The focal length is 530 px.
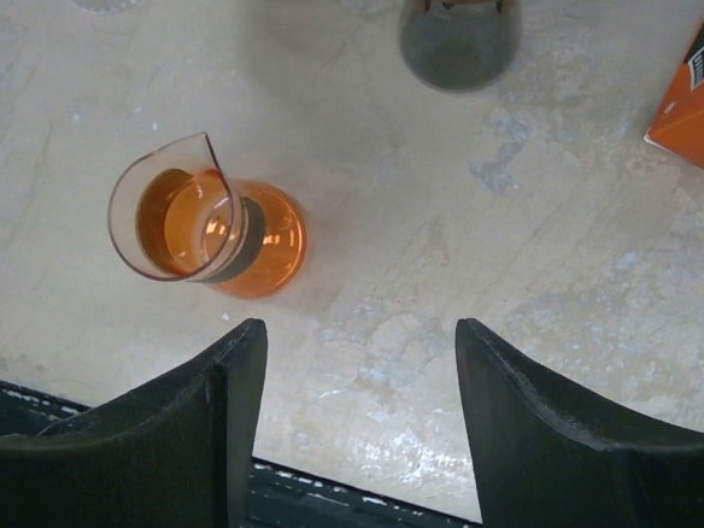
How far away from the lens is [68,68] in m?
0.446

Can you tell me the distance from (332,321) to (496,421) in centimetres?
29.4

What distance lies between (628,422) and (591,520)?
2.0cm

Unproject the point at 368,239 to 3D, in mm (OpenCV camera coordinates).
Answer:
(12, -18, 394)

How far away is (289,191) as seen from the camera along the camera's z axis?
0.407 metres

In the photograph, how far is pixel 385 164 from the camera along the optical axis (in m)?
0.396

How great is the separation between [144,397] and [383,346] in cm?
30.5

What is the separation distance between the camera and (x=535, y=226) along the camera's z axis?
376 millimetres

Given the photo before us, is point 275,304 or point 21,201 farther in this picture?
point 21,201

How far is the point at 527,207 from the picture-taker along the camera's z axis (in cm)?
37.7

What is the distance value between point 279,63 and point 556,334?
29.5 cm

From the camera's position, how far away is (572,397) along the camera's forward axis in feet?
0.285

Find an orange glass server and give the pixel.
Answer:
[206, 224]

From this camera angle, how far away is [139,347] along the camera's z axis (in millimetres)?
417

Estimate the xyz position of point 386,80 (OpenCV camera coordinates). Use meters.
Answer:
(0.026, -0.140, 0.401)

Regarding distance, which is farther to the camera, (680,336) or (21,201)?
(21,201)

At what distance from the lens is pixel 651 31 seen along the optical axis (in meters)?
0.373

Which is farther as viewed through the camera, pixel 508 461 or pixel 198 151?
pixel 198 151
